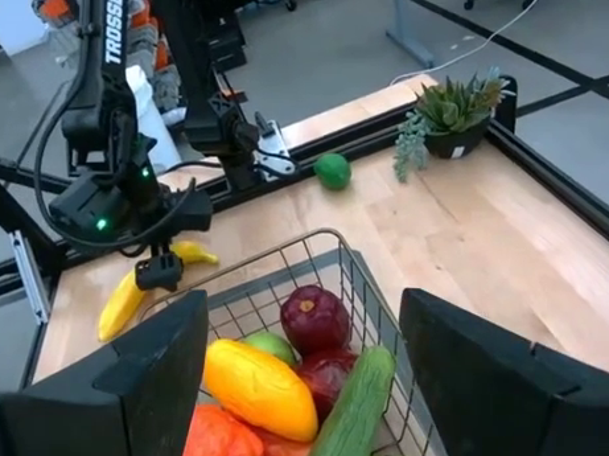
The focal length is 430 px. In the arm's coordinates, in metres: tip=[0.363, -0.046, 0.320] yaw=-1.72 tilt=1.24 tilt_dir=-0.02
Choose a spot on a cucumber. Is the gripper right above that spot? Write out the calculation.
Cucumber: pixel (353, 406)
Going straight down, the gripper lands: below the image
Offset right in the image ~ -0.020 m
Offset up in the image ~ 0.088 m
Image right, in the arm's axes = (cos(yaw), sin(yaw)) = (cos(-1.72), sin(-1.72)) = (-0.149, -0.989)
Image up, in the arm's axes = (-sin(yaw), cos(yaw)) = (0.989, -0.149)
Move = offset right * image right + offset up * image up = -0.020 * (-0.149, -0.989) + 0.088 * (0.989, -0.149) = (0.090, 0.007) m
Goal = tip + move = (0.363, -0.046) + (0.090, 0.007) = (0.453, -0.039) m
Distance to move = sqrt(0.090**2 + 0.007**2) = 0.090 m
Lined up (within 0.02 m)? 0.090 >= 0.02, so no
